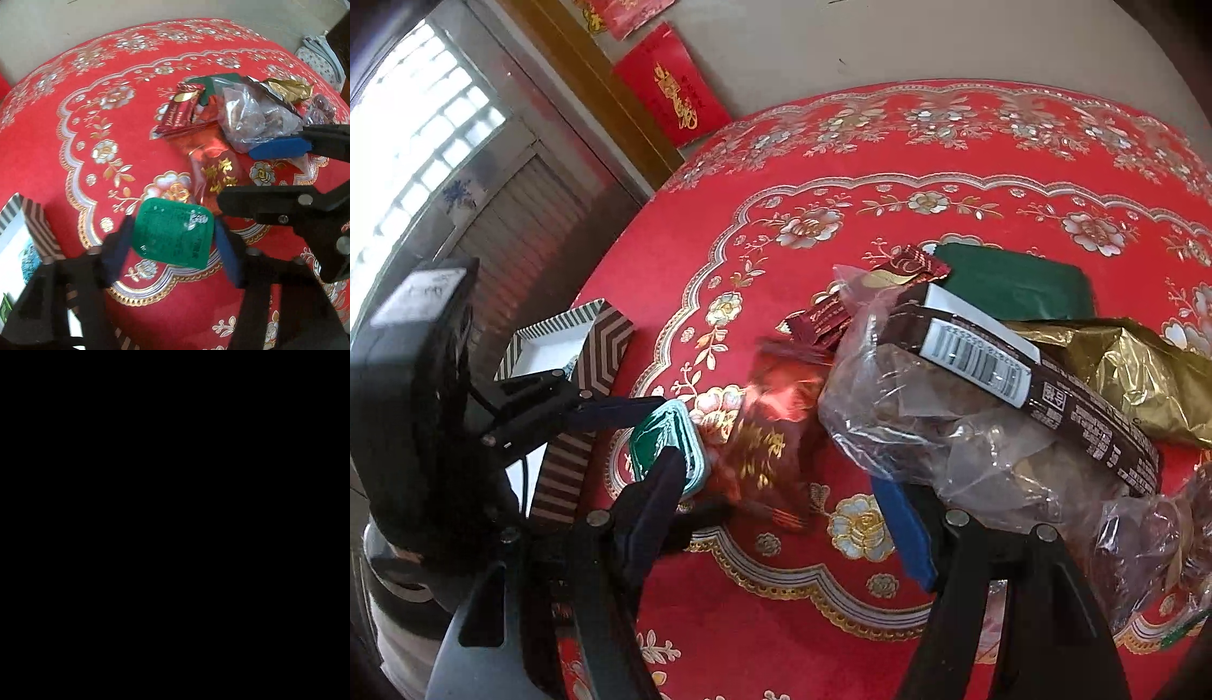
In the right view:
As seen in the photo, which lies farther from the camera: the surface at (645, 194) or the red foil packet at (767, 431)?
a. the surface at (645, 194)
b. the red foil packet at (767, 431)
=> a
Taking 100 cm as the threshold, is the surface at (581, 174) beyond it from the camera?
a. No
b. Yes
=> a
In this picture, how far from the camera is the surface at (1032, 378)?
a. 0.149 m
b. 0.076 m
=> b
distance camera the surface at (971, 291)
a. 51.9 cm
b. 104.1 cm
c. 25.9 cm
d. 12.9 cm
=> d
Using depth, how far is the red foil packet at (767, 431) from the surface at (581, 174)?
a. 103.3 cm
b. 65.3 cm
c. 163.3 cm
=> b
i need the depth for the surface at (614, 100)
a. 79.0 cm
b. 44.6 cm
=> b
